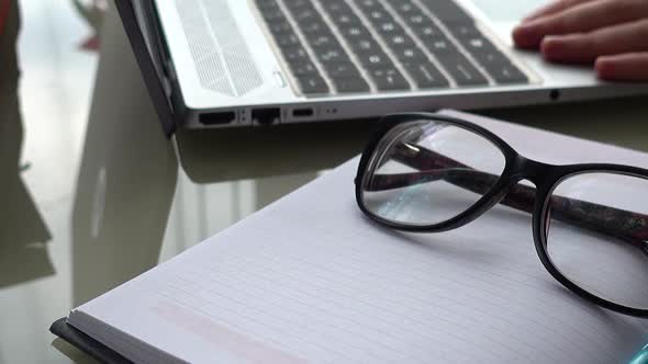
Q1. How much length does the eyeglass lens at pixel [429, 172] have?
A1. Roughly 2 in

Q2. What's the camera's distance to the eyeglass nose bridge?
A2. Roughly 15 in

